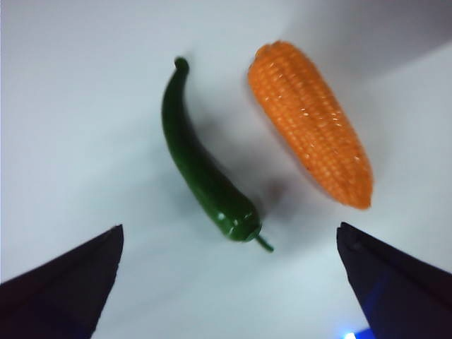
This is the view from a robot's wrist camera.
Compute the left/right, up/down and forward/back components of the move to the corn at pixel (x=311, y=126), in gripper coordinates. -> Right 0.054 m; up 0.023 m; forward 0.098 m.
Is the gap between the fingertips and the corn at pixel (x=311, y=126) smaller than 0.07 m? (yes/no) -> No.
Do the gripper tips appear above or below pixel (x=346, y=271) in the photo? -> Above.
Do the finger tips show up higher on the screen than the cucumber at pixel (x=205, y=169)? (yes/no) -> No.
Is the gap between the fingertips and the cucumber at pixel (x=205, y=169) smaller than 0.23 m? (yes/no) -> Yes.
